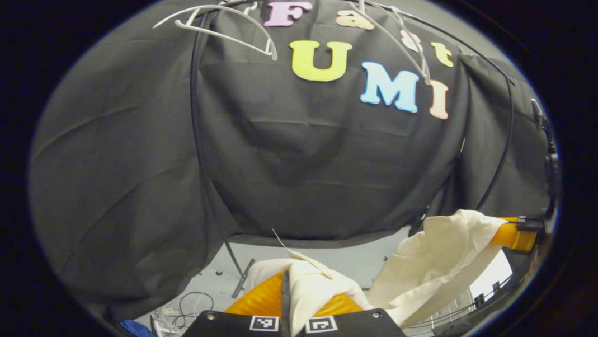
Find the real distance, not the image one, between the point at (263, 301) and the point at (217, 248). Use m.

1.170 m

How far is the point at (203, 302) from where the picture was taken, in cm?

60.1 cm

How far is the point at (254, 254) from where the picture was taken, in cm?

101.6 cm

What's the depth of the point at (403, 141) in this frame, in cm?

88.7 cm

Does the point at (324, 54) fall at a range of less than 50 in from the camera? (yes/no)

Yes

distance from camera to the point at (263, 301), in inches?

3.1 in

